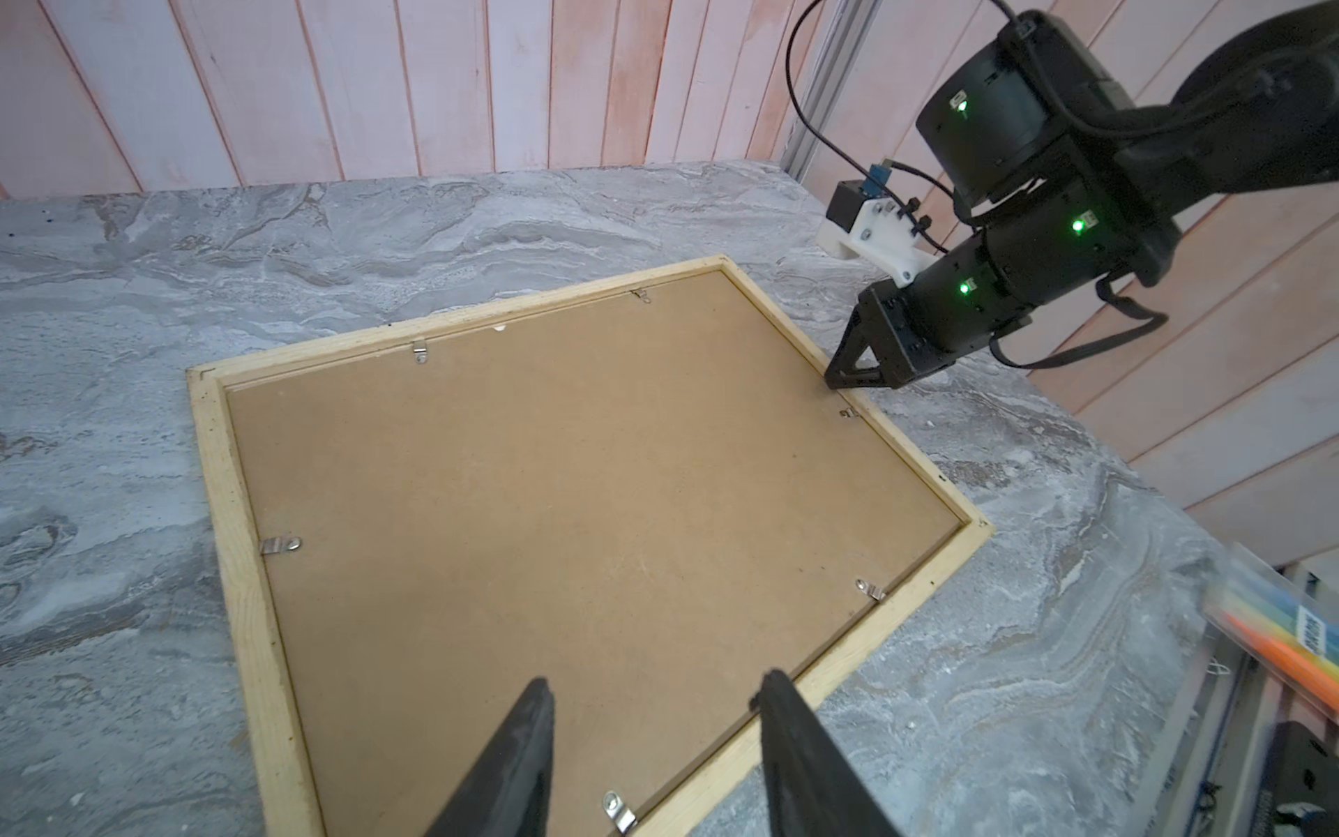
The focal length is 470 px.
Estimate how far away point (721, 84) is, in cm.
60.9
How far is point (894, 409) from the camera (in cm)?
44.9
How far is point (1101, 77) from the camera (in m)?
0.225
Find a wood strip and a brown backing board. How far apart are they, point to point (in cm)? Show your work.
Wood strip: at (593, 56), depth ≈ 50.1 cm
Brown backing board: at (583, 503), depth ≈ 29.8 cm
Gap in the image plane ≈ 41.8 cm
Depth gap = 50.1 − 29.8 = 20.3 cm
Total distance = √(gap in the image plane² + depth gap²) = √(41.8² + 20.3²) = 46.5 cm
